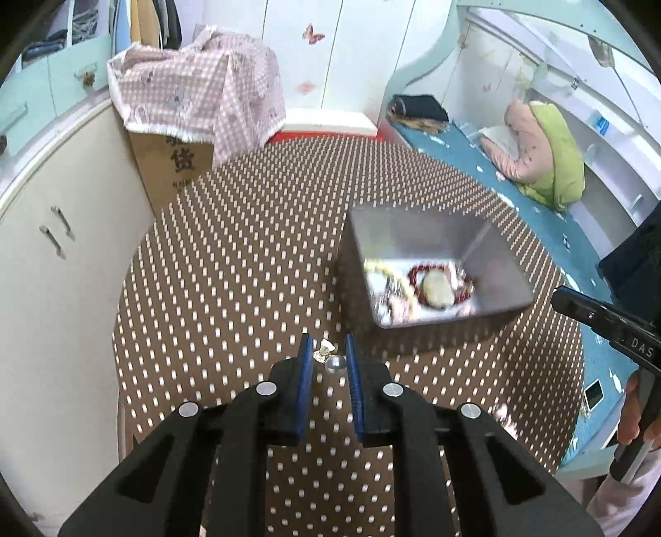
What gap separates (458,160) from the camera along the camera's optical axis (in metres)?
1.101

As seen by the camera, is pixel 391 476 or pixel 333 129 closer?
pixel 391 476

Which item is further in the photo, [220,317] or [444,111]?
[444,111]

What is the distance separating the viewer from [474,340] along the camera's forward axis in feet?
0.656

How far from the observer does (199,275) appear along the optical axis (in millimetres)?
211

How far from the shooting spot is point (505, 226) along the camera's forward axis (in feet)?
1.078

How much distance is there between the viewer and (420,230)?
0.211m

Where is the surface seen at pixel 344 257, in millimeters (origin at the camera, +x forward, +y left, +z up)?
(197, -10, 15)

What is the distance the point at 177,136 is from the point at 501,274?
3.064ft

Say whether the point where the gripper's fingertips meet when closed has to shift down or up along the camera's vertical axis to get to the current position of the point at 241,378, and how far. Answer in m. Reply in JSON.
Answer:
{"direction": "down", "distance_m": 0.038}

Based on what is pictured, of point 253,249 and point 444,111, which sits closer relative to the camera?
point 253,249

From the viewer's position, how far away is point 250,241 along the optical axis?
0.240 meters

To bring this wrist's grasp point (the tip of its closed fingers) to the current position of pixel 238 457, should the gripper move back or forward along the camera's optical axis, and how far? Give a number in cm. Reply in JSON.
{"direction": "back", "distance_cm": 8.1}

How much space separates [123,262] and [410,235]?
3.305ft

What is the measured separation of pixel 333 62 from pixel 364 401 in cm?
165.3

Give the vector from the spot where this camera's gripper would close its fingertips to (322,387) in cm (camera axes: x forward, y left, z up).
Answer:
(4.2, 0.6, -4.4)

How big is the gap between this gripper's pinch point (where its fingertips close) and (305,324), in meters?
0.072

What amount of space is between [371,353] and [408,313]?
0.057 m

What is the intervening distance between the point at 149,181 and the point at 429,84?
1.691 m

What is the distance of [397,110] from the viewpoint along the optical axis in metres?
1.214

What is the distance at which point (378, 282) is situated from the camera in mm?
225

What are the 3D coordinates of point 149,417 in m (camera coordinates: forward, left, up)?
(0.132, 0.135, -0.104)

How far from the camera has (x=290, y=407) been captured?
75mm

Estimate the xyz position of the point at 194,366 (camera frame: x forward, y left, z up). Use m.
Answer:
(0.164, 0.103, -0.067)

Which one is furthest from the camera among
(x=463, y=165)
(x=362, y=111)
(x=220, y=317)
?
(x=362, y=111)

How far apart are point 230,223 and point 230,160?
13.9 centimetres

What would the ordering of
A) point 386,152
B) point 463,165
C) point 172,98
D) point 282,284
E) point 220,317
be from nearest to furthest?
point 220,317
point 282,284
point 386,152
point 172,98
point 463,165
